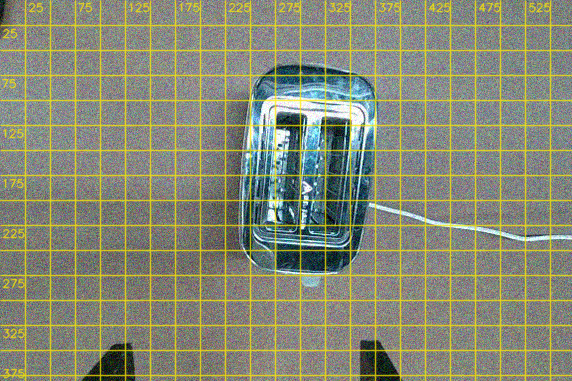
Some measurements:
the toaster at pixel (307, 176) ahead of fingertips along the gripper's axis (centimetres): 30.3
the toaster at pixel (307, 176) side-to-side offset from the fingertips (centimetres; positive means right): 5.6
